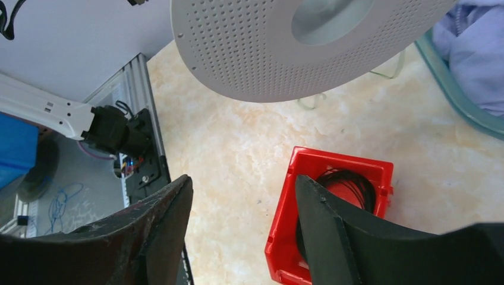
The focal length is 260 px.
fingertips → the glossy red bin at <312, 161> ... 21.0 centimeters
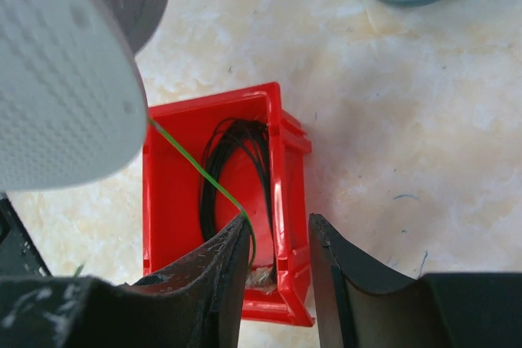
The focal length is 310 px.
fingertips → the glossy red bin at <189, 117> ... 14.2 centimeters
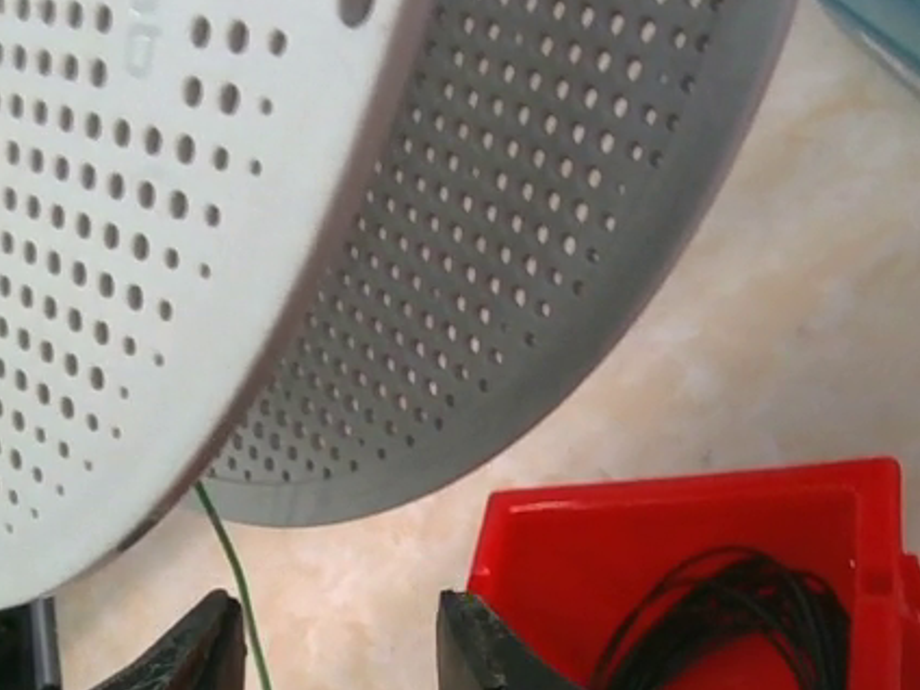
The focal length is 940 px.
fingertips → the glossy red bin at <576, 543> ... 15.9 centimeters
